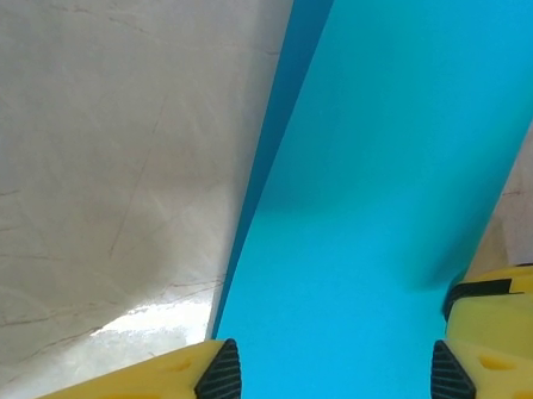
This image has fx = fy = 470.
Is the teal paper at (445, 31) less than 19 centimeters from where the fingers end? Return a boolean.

True

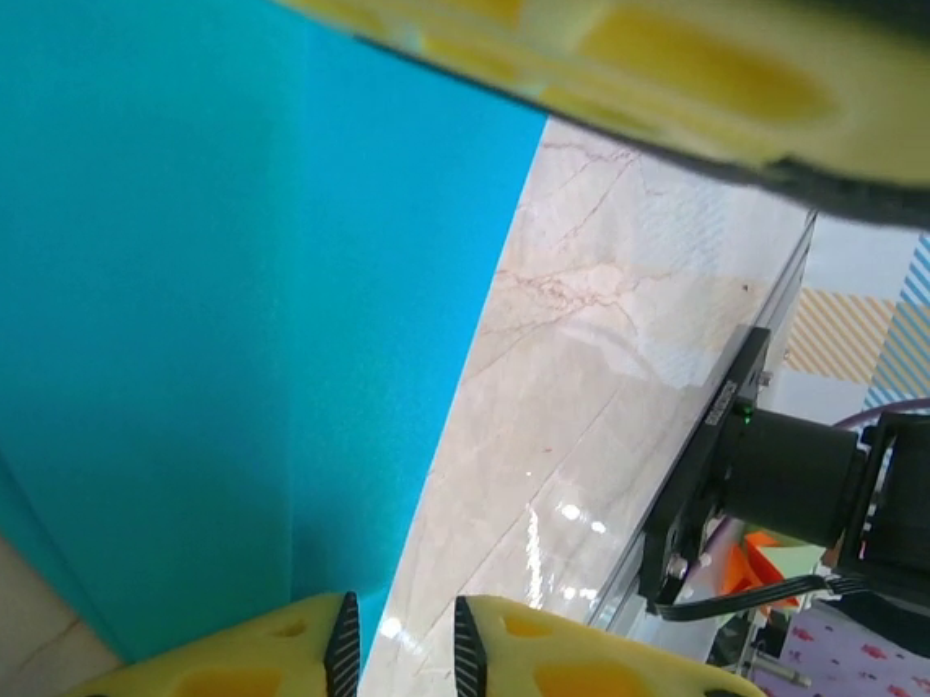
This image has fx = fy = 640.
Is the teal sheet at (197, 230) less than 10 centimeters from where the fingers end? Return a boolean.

True

